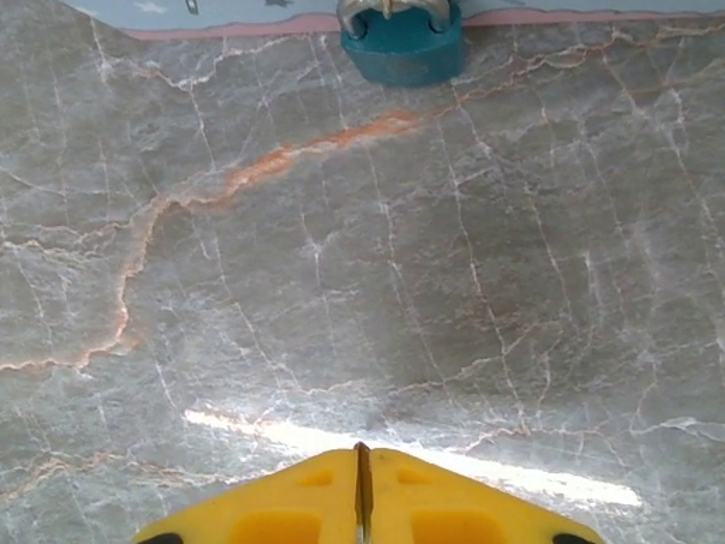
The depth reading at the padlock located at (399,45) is 110 millimeters.
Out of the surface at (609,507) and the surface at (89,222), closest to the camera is the surface at (609,507).
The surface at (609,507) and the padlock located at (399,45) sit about 120 millimeters from each other.
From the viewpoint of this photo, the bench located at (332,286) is 146 millimeters away.
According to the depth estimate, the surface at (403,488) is 75 millimeters from the camera.
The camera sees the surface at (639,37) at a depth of 124 millimeters.
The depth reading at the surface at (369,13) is 111 millimeters.
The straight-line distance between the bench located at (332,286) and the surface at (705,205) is 91 millimeters.
